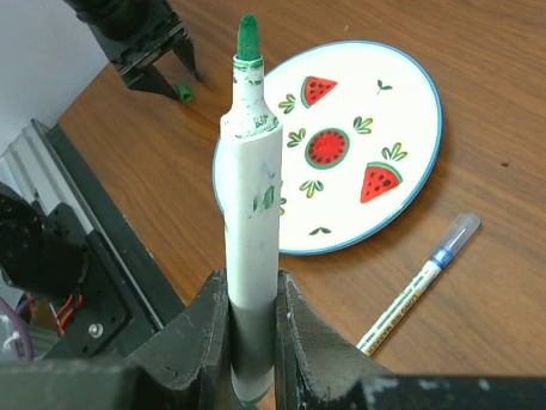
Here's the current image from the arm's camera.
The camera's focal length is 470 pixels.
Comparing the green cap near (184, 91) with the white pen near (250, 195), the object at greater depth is the green cap.
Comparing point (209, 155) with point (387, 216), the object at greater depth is point (209, 155).
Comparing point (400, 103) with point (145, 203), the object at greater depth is point (145, 203).
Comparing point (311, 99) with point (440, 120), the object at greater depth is point (311, 99).
